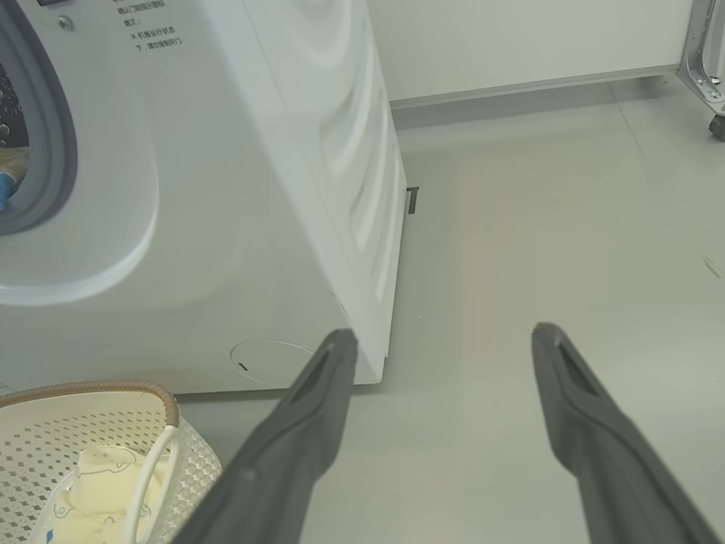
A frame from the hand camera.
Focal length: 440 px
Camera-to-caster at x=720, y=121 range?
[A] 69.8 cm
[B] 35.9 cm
[A] 69.8 cm
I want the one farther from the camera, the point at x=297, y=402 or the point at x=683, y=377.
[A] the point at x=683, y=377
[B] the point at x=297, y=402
[A] the point at x=683, y=377
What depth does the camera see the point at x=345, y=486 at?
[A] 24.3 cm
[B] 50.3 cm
[B] 50.3 cm
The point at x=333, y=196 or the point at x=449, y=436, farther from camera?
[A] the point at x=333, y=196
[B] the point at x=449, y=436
[B] the point at x=449, y=436
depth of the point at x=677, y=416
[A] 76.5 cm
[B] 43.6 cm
[B] 43.6 cm
